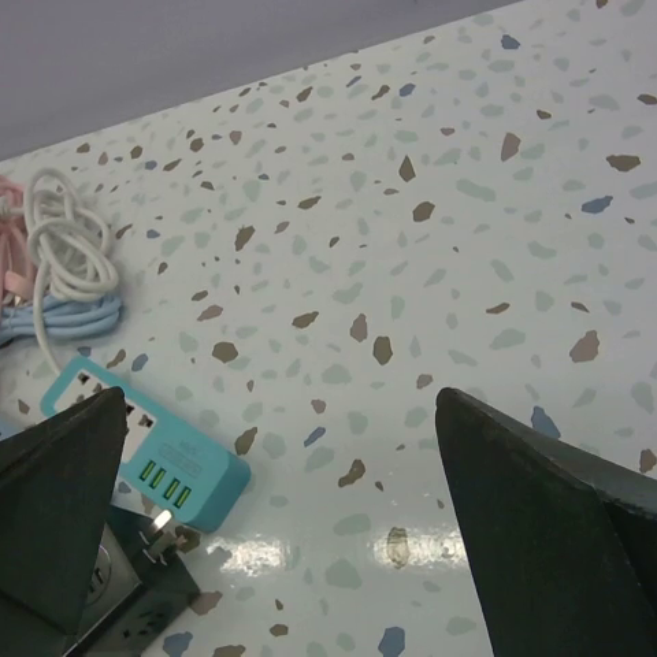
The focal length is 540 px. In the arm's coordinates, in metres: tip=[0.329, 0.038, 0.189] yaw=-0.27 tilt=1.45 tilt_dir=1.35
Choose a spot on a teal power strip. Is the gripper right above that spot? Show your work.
Teal power strip: pixel (181, 468)
Going straight down, the gripper lands at: (395, 535)
Offset right in the picture ≈ -0.117 m
Offset up in the picture ≈ 0.039 m
Picture right, in the arm's axes = (cos(yaw), sin(yaw)) = (cos(-0.27), sin(-0.27)) = (0.964, -0.267)
Picture up, in the arm's axes = (-sin(yaw), cos(yaw)) = (0.267, 0.964)
Move = offset right × picture right + offset up × picture up = -0.117 × (0.964, -0.267) + 0.039 × (0.267, 0.964) = (-0.102, 0.069) m
Target = tip + move = (0.329, 0.038) + (-0.102, 0.069) = (0.227, 0.107) m
Distance to move = √((-0.102)² + 0.069²) = 0.123 m
Lined up (within 0.02 m)? 0.123 ≥ 0.02, so no
